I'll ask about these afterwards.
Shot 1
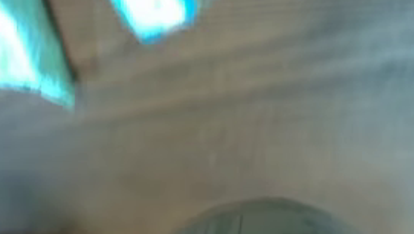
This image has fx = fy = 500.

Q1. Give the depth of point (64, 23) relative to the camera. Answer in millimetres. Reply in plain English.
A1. Maybe 265 mm.

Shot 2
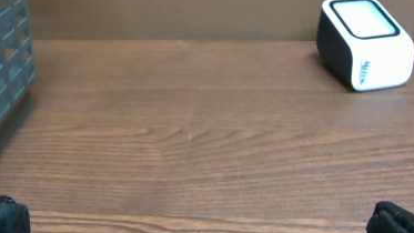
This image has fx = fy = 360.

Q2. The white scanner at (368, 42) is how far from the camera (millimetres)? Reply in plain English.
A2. 448 mm from the camera.

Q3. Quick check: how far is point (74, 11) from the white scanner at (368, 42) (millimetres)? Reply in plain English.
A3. Roughly 470 mm in a straight line.

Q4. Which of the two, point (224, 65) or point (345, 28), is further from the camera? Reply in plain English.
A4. It would be point (224, 65).

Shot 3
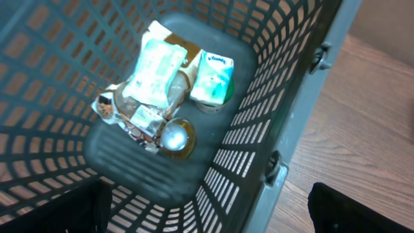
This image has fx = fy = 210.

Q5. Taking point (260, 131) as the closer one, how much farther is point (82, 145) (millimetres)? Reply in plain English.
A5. Around 155 mm deeper.

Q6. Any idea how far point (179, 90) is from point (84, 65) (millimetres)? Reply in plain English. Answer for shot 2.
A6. The distance is about 168 mm.

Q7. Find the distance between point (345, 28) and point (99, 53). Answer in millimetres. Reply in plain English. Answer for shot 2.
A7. Straight line: 370 mm.

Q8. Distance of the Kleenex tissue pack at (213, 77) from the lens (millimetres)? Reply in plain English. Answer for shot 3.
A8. That's 312 mm.

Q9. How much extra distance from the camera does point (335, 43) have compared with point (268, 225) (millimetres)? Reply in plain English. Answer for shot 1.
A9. Close to 111 mm.

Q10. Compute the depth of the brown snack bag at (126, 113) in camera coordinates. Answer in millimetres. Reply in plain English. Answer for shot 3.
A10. That's 373 mm.

